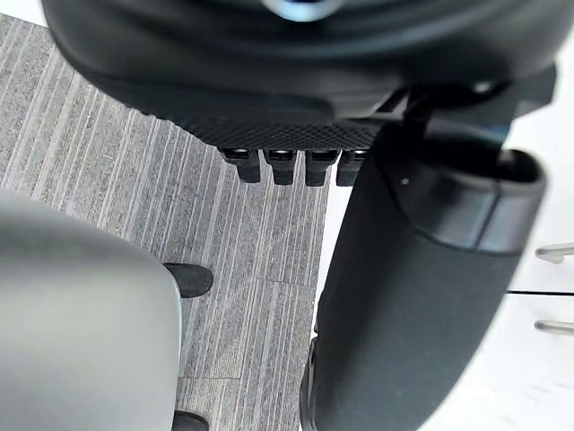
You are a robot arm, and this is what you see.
is point (x=363, y=232) closer than 3 inches to the camera
True or false?
=> true
Relative to the camera, is point (x=290, y=401) nearer than point (x=9, y=284)? True or false?
=> false
Distance of point (x=60, y=147) from the lens (inches)?
=> roughly 21.3 inches
Which is the closer of the two, point (x=92, y=13) or point (x=309, y=233)?
=> point (x=92, y=13)
What is the distance between the camera and point (x=213, y=354) (inches)?
=> roughly 22.4 inches
How far off is point (x=213, y=354) from point (x=92, y=13) (inches)?
=> roughly 24.8 inches
